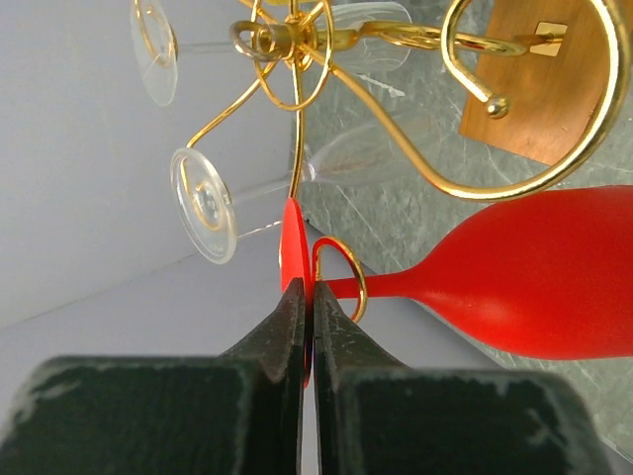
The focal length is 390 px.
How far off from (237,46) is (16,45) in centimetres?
39.4

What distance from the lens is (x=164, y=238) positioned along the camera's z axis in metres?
0.635

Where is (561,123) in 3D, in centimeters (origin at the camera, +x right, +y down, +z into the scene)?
(22.9, -10.9, 35.8)

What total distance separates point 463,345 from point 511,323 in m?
0.457

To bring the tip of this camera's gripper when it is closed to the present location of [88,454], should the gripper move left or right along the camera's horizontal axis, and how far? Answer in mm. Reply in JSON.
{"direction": "left", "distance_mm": 19}

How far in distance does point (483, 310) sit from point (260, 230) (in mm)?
635

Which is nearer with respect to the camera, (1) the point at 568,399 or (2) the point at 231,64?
(1) the point at 568,399

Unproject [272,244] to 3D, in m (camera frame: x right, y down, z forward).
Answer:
(-0.081, 0.009, 0.732)

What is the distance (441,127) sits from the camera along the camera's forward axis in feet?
1.547

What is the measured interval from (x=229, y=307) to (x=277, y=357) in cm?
53.8

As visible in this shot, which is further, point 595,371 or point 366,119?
point 366,119

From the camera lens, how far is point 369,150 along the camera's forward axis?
0.556 meters

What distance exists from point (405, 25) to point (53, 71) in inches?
15.86

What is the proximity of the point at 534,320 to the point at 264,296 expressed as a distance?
0.504m

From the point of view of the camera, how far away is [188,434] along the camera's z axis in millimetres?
30

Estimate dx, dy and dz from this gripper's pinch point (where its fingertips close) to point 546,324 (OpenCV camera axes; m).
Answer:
(0.089, 0.014, 0.001)

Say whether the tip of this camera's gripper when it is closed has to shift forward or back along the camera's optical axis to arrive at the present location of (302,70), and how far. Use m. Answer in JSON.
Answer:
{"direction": "forward", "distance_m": 0.024}

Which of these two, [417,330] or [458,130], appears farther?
[417,330]

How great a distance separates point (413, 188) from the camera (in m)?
0.533

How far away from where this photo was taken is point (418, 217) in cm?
54.1

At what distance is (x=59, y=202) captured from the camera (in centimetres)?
49.9

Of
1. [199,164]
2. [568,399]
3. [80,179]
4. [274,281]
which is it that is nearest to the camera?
[568,399]

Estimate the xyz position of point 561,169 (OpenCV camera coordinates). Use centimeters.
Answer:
(5.7, -1.6, 8.9)

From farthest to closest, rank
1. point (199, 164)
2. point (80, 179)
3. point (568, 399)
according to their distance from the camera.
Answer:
point (80, 179) → point (199, 164) → point (568, 399)

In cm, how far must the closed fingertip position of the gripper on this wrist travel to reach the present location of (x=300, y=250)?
1.8

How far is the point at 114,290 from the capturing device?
1.968 ft

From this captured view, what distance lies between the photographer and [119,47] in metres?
0.459
